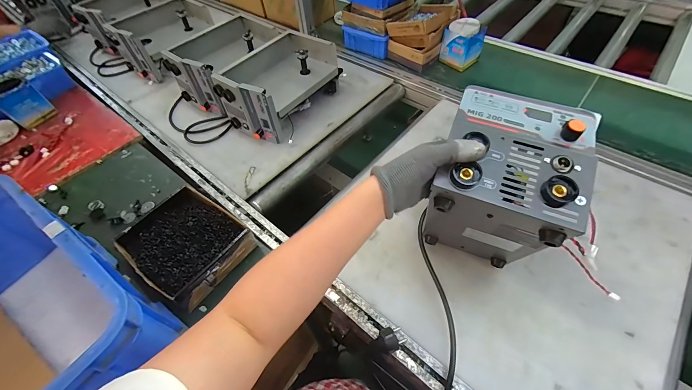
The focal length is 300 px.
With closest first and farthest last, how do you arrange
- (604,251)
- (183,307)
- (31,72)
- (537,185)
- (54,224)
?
1. (537,185)
2. (54,224)
3. (183,307)
4. (604,251)
5. (31,72)

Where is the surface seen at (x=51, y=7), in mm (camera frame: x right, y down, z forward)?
(-1214, -773, 1238)

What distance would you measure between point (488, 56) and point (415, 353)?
2.877 feet

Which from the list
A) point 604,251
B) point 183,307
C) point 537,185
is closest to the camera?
point 537,185

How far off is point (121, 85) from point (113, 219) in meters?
0.589

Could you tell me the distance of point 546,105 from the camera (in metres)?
0.381

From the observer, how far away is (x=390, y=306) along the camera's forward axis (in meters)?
0.523

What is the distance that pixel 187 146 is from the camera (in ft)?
2.630

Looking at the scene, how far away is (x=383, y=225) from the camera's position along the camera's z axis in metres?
0.611

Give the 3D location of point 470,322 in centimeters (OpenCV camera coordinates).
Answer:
(20.8, 21.2, 50.0)

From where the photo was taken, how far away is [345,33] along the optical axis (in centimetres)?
100.0

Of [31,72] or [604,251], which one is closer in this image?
[604,251]

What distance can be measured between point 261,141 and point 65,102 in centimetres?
66.0

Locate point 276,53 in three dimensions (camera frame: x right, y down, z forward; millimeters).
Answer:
(-198, -403, 857)

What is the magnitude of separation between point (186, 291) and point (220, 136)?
1.531ft

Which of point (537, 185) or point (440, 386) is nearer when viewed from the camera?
point (537, 185)

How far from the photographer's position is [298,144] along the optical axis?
0.774 meters

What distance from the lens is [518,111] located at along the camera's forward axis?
0.373 metres

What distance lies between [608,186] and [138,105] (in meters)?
1.279

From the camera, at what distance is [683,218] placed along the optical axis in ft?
1.898

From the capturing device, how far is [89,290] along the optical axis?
513 millimetres

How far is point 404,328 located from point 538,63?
0.869m

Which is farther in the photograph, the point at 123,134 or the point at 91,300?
the point at 123,134
